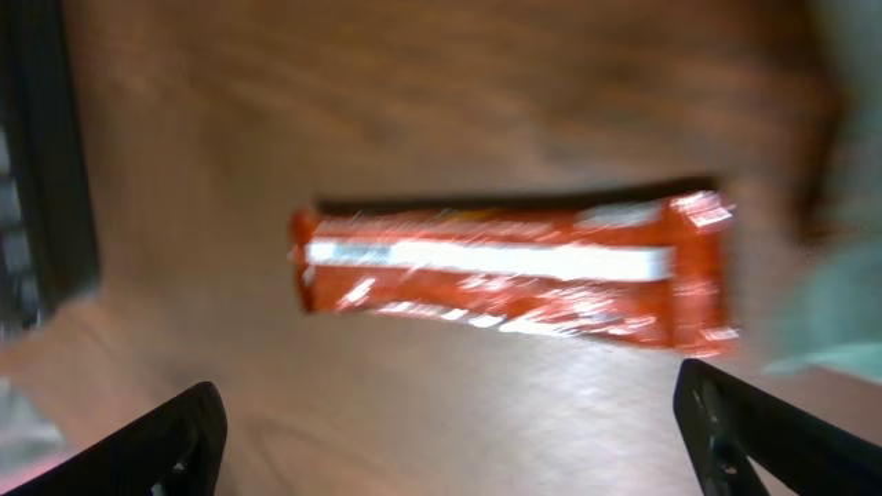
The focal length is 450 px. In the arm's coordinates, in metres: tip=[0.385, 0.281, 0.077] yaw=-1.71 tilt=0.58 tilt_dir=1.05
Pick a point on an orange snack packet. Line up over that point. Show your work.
Orange snack packet: at (604, 270)
Spot straight below the gripper: (549, 305)
Offset right in the image ~ 0.018 m
Offset up in the image ~ 0.016 m
Image right, in the arm's axes = (cos(yaw), sin(yaw)) = (cos(-1.71), sin(-1.71)) = (-0.139, -0.990)
Image up, in the arm's axes = (-sin(yaw), cos(yaw)) = (0.990, -0.139)
Move = offset right * image right + offset up * image up = 0.018 * (-0.139, -0.990) + 0.016 * (0.990, -0.139) = (0.013, -0.020) m
Target = tip + move = (0.385, 0.281) + (0.013, -0.020) = (0.398, 0.261) m
Distance to move = sqrt(0.013**2 + (-0.020)**2) = 0.024 m
Lined up before moving (within 0.02 m)? 0.024 >= 0.02, so no
